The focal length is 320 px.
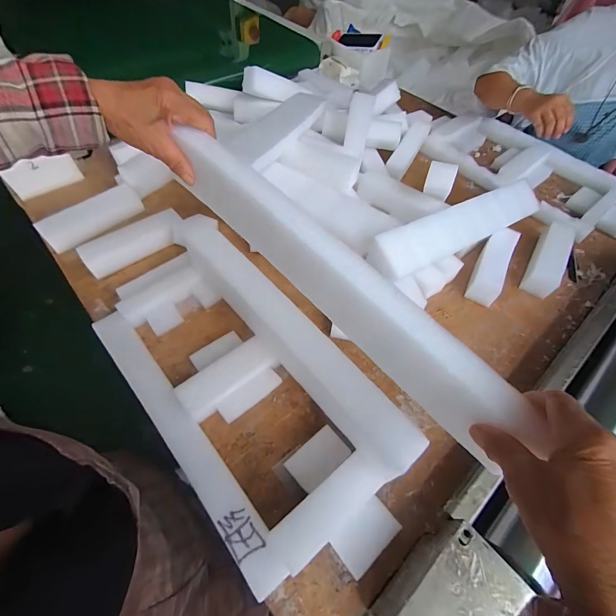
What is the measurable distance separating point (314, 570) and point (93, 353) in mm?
1281

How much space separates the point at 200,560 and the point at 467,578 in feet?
1.16

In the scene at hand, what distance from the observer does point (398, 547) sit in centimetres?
42.1

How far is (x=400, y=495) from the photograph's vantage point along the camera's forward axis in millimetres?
453

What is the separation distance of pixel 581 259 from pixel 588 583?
0.79 meters

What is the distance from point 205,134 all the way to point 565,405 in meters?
0.39

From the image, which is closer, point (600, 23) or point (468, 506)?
point (468, 506)

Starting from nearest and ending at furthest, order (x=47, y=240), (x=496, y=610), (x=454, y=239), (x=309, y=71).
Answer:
(x=496, y=610), (x=454, y=239), (x=47, y=240), (x=309, y=71)

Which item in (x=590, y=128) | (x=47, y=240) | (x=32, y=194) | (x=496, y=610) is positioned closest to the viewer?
(x=496, y=610)

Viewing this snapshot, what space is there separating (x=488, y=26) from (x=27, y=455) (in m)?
2.69

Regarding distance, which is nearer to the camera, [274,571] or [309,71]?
[274,571]

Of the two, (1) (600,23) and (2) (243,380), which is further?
(1) (600,23)

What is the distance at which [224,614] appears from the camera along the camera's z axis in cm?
46.3

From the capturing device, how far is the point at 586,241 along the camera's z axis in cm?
74.7

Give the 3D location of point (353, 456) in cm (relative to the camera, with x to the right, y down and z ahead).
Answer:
(6.2, 20.3, 43.3)

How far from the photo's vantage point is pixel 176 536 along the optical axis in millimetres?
434

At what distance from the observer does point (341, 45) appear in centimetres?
110.8

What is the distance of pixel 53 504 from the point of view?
19.2 centimetres

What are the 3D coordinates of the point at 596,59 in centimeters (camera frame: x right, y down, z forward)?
(72.7, -62.6, 79.9)

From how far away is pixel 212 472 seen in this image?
439 mm

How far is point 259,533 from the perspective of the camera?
15.60 inches

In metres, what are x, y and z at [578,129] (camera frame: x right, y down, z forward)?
(0.756, -0.500, 0.886)

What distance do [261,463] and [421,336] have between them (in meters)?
0.34
